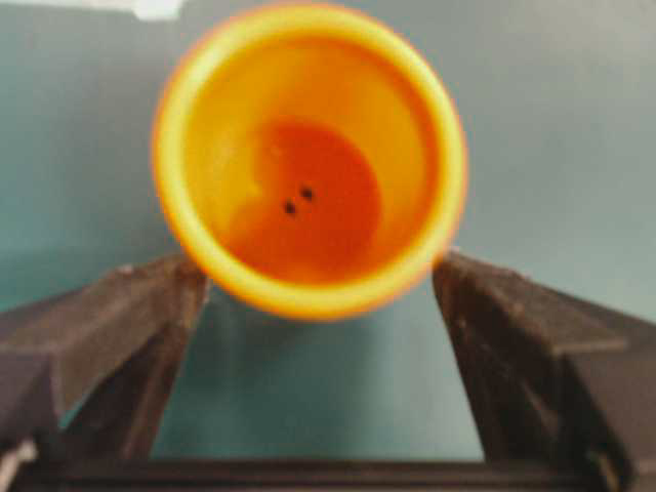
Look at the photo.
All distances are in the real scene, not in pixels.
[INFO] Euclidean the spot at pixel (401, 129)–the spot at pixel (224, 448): 9.2 centimeters.
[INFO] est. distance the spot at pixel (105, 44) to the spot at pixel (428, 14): 9.3 centimeters.
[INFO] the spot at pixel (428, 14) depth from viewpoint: 19.2 centimeters.
